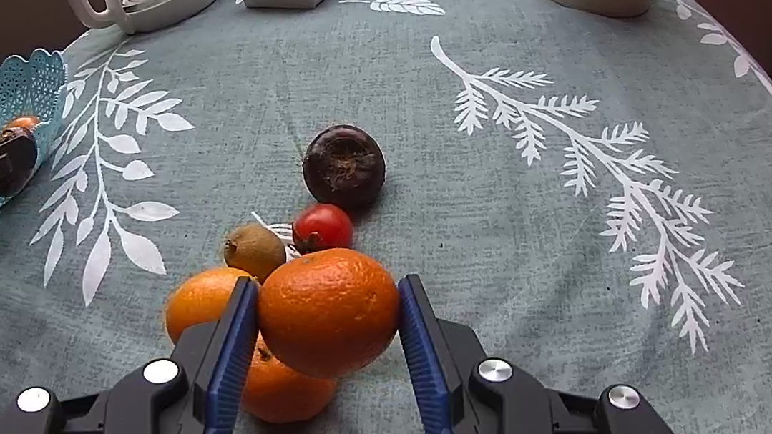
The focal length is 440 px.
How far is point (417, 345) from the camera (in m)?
0.09
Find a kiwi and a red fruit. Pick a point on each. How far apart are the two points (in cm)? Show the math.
Kiwi: at (254, 250), depth ~ 19.1 cm
Red fruit: at (324, 227), depth ~ 19.4 cm
Gap in the image plane ~ 3.3 cm
Depth gap = 19.4 - 19.1 = 0.3 cm
Total distance = sqrt(gap in the image plane**2 + depth gap**2) = sqrt(3.3**2 + 0.3**2) = 3.3 cm
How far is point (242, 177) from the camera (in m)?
0.26
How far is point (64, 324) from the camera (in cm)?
19.9
